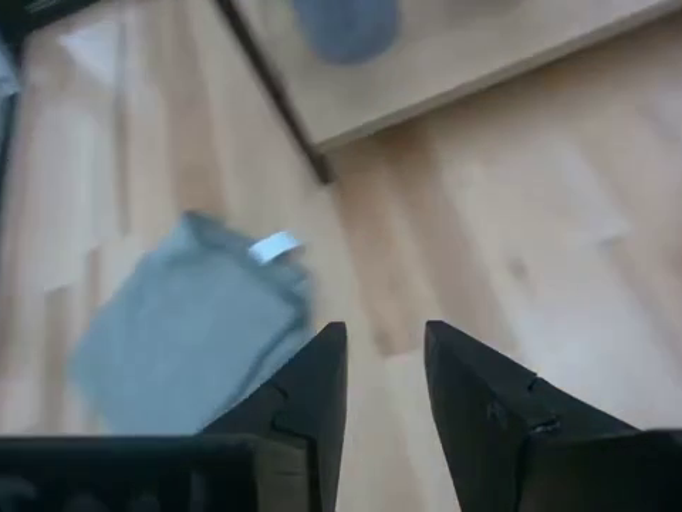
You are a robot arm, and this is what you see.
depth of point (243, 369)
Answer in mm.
About 298 millimetres

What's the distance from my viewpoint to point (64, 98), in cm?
About 50.5 centimetres

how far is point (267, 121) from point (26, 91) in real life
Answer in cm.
About 33.4 centimetres

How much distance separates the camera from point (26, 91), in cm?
About 53.2 centimetres

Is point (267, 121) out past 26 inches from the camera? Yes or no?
No

